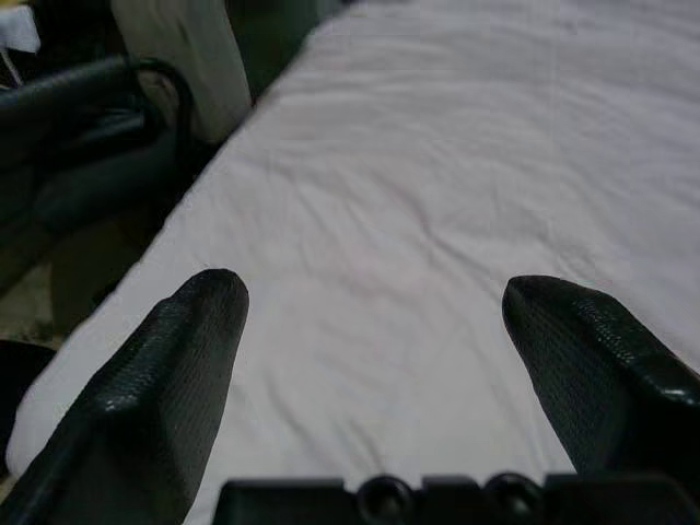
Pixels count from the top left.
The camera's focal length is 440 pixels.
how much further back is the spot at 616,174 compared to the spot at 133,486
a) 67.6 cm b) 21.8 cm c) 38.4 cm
c
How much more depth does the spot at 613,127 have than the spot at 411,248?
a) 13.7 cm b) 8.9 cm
b
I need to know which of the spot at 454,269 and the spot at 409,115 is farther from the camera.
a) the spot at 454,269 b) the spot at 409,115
b
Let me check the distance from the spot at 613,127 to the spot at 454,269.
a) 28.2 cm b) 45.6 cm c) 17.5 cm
a
